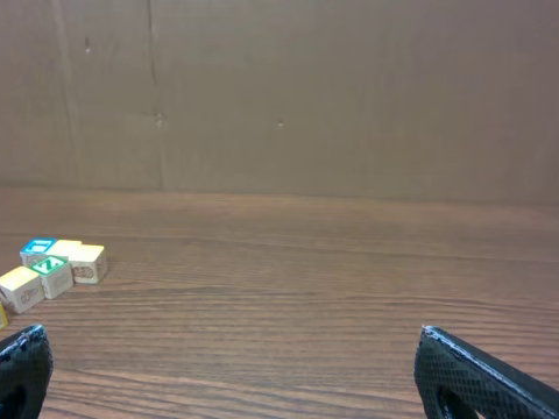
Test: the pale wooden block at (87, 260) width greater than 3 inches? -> No.
